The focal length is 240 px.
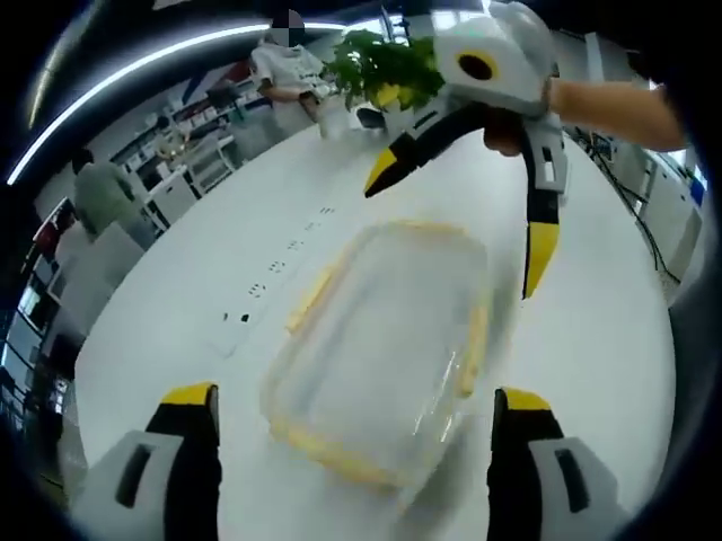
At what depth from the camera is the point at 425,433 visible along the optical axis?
0.478ft

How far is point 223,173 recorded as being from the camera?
7.347 feet

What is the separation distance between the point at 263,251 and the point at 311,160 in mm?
363

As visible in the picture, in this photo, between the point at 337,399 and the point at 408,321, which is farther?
the point at 408,321

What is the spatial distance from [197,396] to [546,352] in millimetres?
252

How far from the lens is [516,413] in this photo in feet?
0.224

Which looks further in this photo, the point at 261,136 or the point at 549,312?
the point at 261,136

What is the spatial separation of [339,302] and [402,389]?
4.33 inches

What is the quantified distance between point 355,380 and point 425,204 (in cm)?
25.8

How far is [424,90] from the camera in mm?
385

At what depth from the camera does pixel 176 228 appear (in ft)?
1.856

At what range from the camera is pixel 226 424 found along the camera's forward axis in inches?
6.90

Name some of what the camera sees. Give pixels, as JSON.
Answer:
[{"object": "white table", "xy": [587, 361]}, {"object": "clear plastic food container", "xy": [389, 344]}, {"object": "green potted plant", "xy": [384, 68]}]

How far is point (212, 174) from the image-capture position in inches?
84.18

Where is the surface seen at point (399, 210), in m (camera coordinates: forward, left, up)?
(0.329, -0.062, 0.100)

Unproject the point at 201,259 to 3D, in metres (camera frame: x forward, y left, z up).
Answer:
(0.380, 0.294, 0.038)

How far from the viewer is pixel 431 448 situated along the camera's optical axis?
137mm

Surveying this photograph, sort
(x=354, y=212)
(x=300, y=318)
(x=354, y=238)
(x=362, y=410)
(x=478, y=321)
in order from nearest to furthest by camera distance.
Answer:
1. (x=362, y=410)
2. (x=478, y=321)
3. (x=300, y=318)
4. (x=354, y=238)
5. (x=354, y=212)
